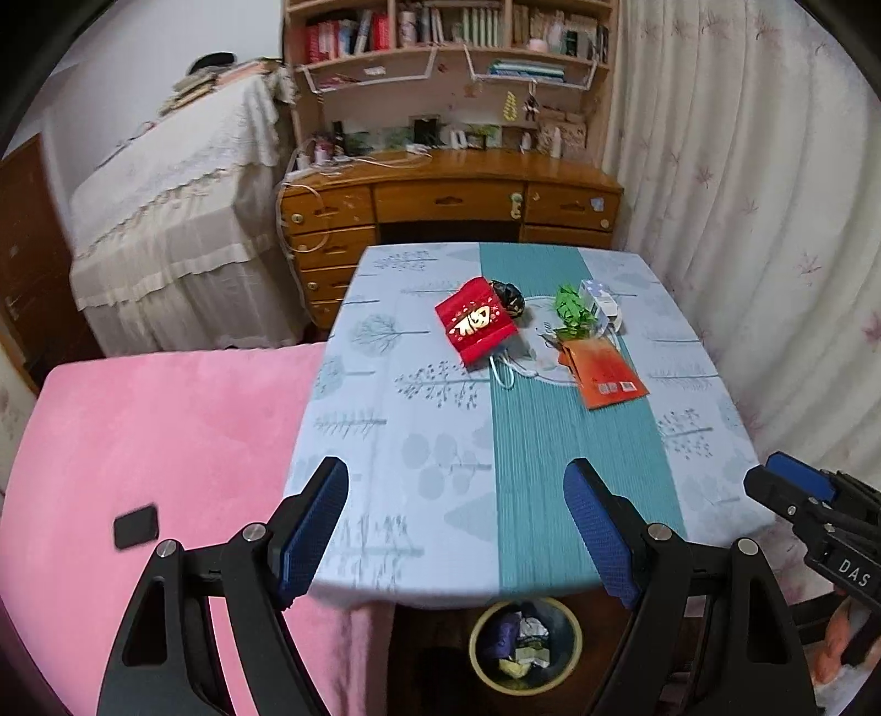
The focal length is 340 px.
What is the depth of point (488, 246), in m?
0.736
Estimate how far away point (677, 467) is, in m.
0.363
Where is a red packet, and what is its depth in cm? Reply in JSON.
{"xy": [475, 321], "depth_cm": 48.9}
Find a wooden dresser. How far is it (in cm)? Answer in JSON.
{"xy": [549, 200], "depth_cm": 100.2}
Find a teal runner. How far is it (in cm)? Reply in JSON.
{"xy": [543, 426], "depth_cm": 41.9}
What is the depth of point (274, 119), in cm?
87.5
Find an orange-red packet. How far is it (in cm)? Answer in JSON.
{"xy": [604, 376], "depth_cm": 45.2}
